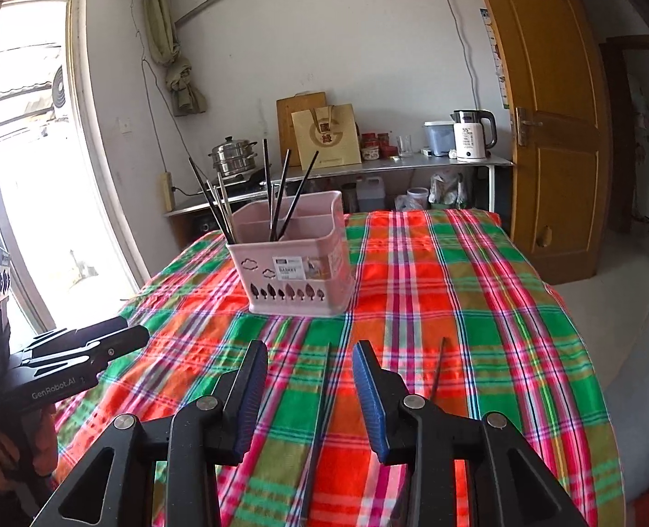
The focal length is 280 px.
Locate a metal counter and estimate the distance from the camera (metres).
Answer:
(425, 165), 1.122 metres

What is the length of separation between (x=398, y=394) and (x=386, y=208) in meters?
1.595

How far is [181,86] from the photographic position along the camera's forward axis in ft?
4.607

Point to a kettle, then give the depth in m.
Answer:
(473, 135), 1.018 m

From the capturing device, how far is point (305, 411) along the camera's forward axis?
9.42 inches

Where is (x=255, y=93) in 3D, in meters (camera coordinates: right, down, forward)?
(-0.417, -1.079, 1.512)

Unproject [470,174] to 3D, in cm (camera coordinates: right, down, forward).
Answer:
(84.4, -52.0, 142.0)

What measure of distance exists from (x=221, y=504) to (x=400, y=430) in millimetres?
201

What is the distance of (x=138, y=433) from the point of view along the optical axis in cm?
5.7

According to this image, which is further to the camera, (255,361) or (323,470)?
(323,470)

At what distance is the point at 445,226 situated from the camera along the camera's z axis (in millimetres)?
552

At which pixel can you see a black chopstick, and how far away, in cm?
(319, 429), 21.9 cm

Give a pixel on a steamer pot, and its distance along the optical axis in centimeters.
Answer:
(234, 156), 141.5 centimeters

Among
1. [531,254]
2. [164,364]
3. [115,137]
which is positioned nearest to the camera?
[164,364]

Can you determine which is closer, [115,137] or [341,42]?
[115,137]

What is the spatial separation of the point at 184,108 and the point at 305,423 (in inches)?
77.01

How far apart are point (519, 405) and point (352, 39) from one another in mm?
1794

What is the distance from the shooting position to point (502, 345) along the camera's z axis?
0.255 m

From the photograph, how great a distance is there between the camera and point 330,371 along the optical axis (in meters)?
0.281

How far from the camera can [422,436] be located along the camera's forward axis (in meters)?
0.061

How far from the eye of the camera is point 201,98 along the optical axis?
1.534 metres

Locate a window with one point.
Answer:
(25, 176)
